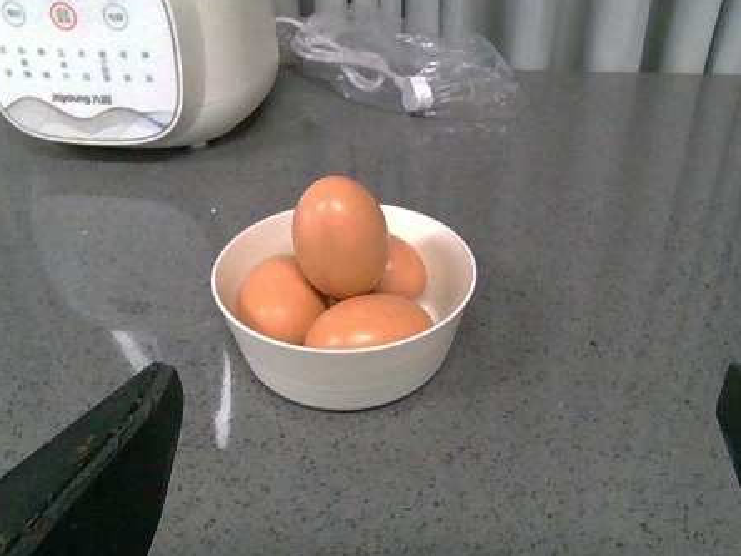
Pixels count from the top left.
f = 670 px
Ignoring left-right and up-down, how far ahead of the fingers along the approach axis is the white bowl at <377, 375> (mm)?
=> Still 130 mm.
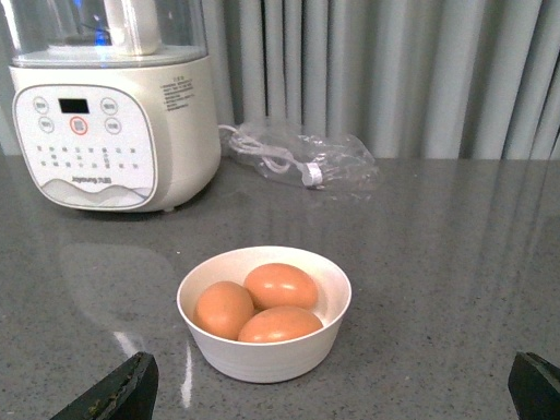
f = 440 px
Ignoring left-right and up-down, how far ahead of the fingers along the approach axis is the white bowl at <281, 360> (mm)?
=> Still 126 mm.
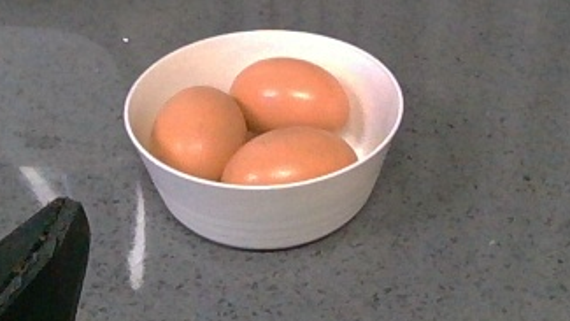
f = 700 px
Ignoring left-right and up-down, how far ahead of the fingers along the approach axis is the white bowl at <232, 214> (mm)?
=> Still 126 mm.
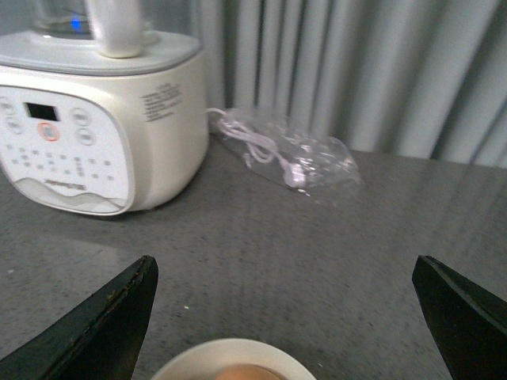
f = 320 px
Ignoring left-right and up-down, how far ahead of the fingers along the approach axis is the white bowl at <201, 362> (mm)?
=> Still 41 mm.
